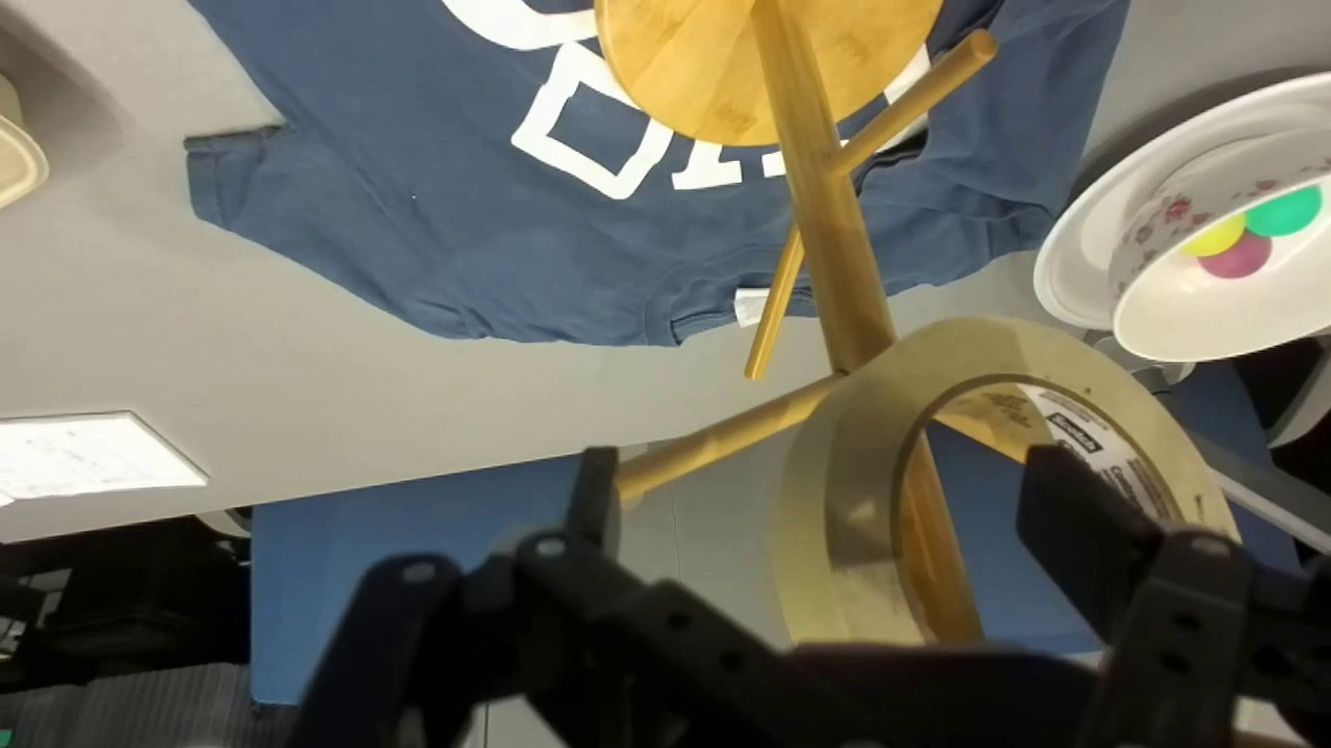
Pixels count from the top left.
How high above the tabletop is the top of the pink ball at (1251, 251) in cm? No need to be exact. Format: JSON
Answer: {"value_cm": 7}
